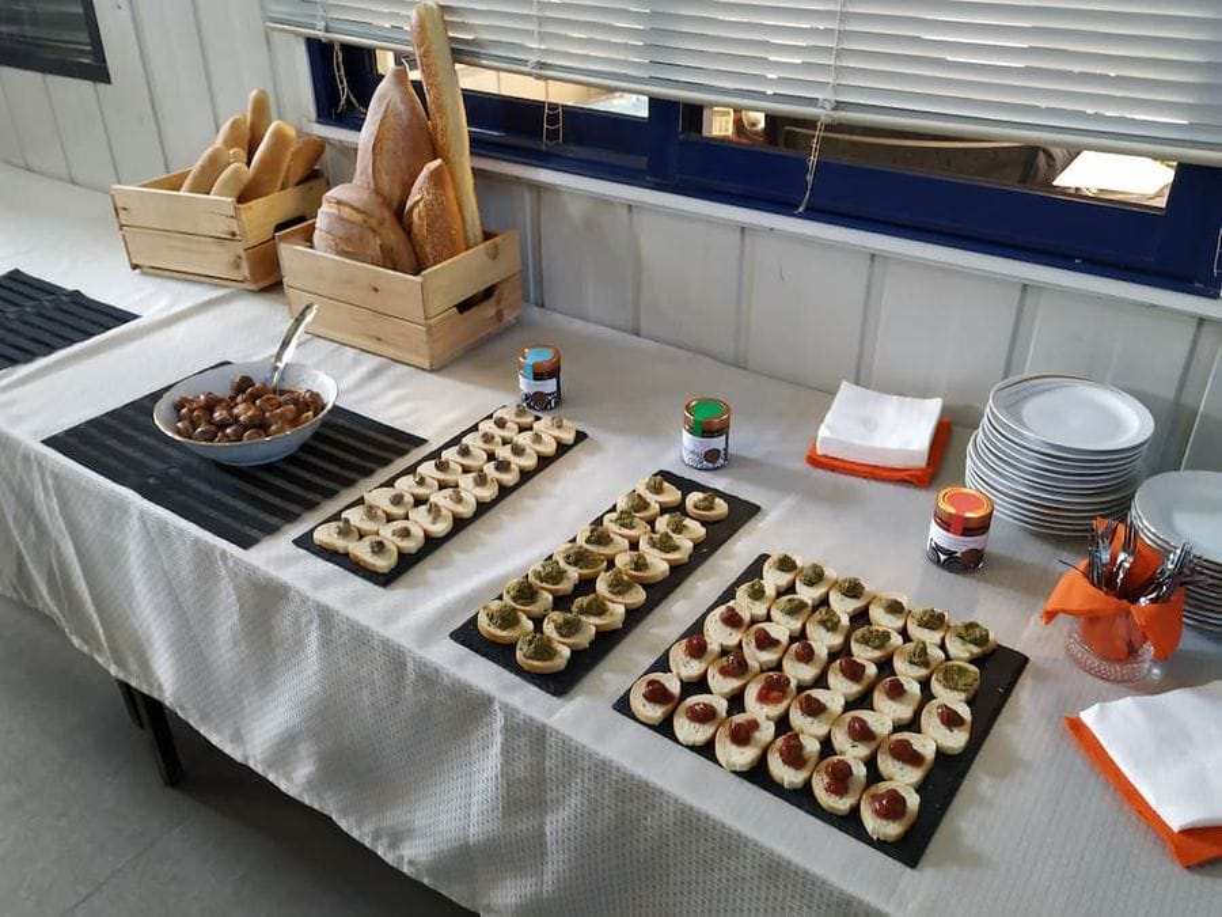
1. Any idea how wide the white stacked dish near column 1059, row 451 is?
18 centimeters.
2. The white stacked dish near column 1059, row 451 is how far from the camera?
175 centimeters.
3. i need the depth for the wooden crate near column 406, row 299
210 centimeters.
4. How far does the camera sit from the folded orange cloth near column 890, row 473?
190 centimeters.
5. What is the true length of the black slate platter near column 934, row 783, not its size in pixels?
35 centimeters.
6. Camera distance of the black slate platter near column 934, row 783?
151 centimeters.
